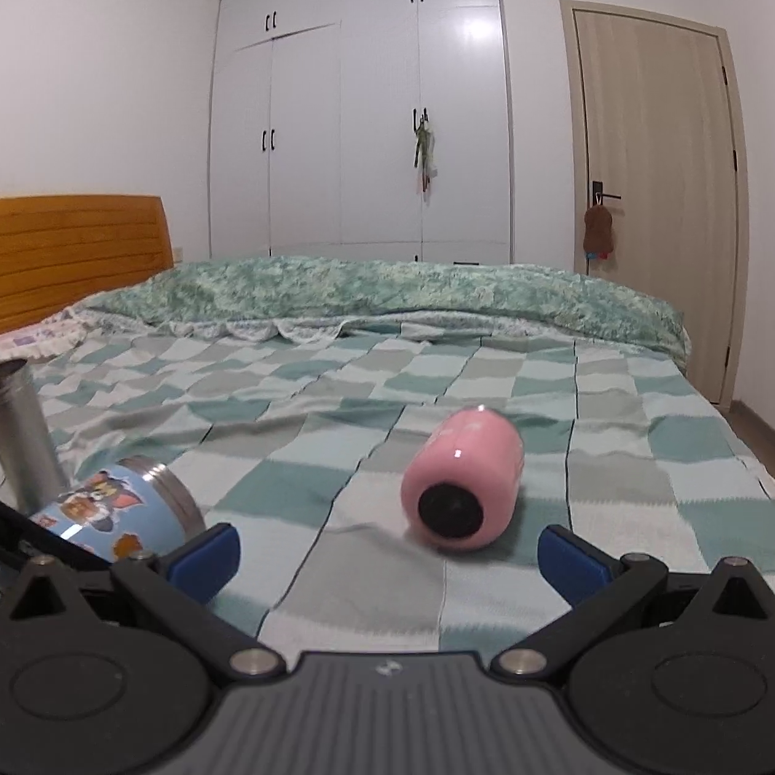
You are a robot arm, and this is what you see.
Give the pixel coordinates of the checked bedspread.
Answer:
<603, 479>
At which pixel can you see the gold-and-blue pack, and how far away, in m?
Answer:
no gold-and-blue pack visible
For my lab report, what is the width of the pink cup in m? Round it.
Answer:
0.08m
